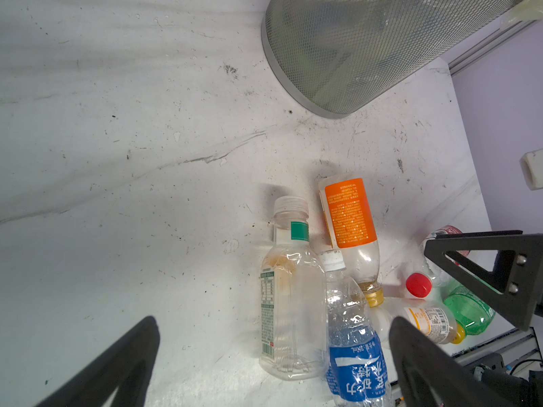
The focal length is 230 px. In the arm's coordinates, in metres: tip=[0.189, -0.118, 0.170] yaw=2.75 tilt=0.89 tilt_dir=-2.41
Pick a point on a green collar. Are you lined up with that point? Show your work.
Green collar: at (300, 231)
Where the gripper would land if lowered vertically: (197, 303)
Gap right in the image ≈ 0.092 m
Gap up in the image ≈ 0.066 m
Image right, in the arm's axes = (cos(yaw), sin(yaw)) = (cos(2.75), sin(2.75)) = (-0.924, 0.382)
Image up, in the arm's axes = (-sin(yaw), cos(yaw)) = (-0.382, -0.924)
Move = gap right * image right + gap up * image up = 0.092 * (-0.924, 0.382) + 0.066 * (-0.382, -0.924) = (-0.110, -0.026) m
Goal = tip + move = (0.189, -0.118) + (-0.110, -0.026) = (0.079, -0.144) m
Distance to move = sqrt((-0.110)^2 + (-0.026)^2) = 0.113 m
Lined up (within 0.02 m)? 0.113 >= 0.02, so no
